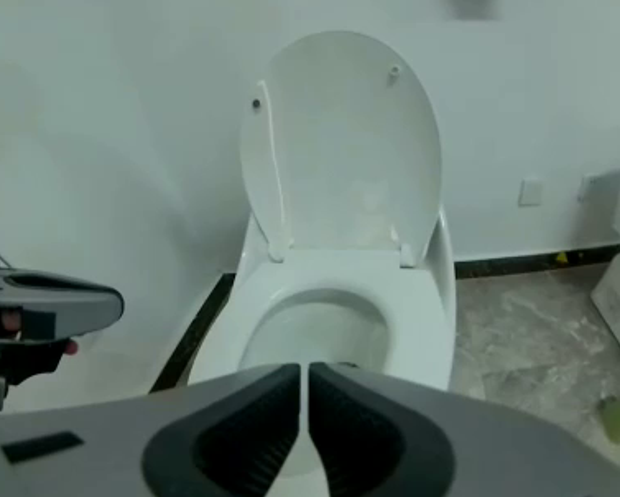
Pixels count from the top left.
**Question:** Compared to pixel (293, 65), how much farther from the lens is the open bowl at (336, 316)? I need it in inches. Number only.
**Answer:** 5.5

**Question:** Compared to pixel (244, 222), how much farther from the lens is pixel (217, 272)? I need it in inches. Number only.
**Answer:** 8.0

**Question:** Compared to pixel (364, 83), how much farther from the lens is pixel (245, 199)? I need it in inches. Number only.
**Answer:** 21.1

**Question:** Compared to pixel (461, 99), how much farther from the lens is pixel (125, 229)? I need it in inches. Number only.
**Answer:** 5.6

